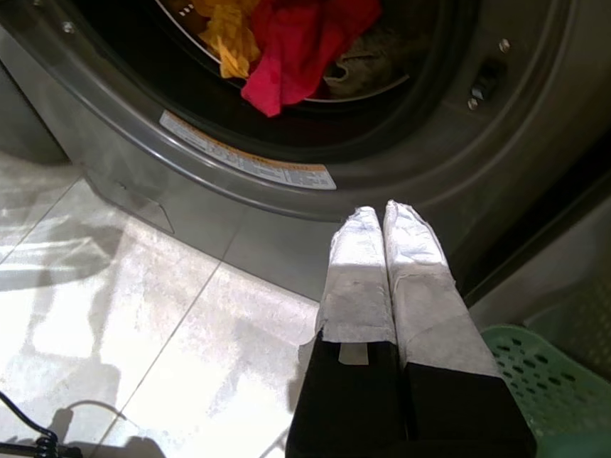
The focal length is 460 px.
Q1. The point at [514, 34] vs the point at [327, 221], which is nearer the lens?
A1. the point at [514, 34]

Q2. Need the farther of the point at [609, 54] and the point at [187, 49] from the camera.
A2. The point at [187, 49] is further.

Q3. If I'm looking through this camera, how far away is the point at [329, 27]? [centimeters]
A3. That's 57.7 centimetres.

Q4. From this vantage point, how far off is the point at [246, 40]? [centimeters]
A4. Looks like 61.1 centimetres.

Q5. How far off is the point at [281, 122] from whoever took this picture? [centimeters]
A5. It's 56.0 centimetres away.

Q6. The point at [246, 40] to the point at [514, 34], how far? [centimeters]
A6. Approximately 38.8 centimetres.

